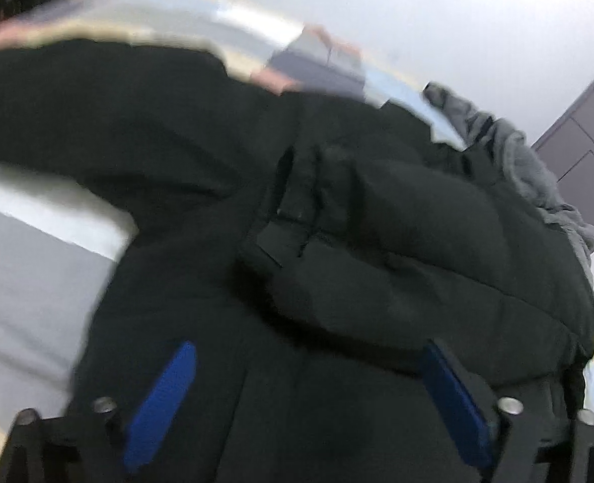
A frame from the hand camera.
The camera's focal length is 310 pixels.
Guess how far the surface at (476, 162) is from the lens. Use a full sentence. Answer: The distance from the camera to the surface at (476, 162) is 40.7cm.
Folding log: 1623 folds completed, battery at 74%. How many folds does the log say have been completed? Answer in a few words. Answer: 1623 folds
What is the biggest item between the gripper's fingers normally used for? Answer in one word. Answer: Wearing
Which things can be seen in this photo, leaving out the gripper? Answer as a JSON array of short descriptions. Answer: ["black garment", "multicoloured patchwork-patterned bedding", "bunched grey cloth", "pale wall"]
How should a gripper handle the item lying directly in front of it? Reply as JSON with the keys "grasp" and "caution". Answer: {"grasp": "pinch a raised fold or edge and lift slowly", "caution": "avoid pinching the layer underneath or snagging the fabric"}
